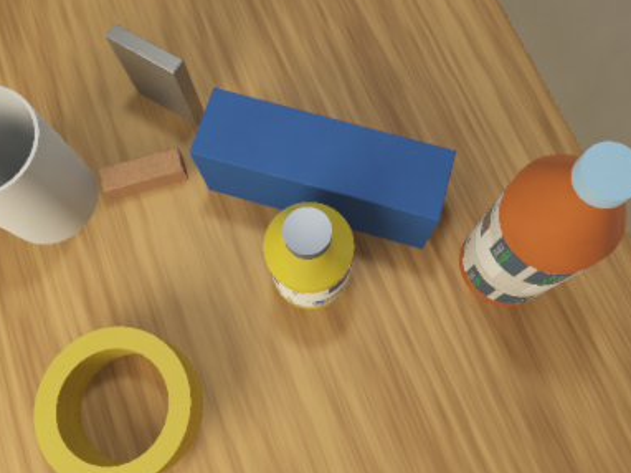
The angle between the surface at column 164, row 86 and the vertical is 0 deg.
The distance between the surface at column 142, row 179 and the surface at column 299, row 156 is 138mm.
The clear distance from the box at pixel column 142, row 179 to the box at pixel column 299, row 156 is 19mm.
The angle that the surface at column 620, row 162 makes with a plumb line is 90 deg.
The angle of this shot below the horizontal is 76 deg.
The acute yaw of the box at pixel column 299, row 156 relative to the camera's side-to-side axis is 16 deg.
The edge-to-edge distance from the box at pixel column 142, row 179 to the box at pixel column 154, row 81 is 30mm.
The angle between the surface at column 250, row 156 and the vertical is 90 deg.
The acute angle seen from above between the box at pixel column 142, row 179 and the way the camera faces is 77 deg.
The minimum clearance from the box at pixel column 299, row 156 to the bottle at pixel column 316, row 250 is 11mm.
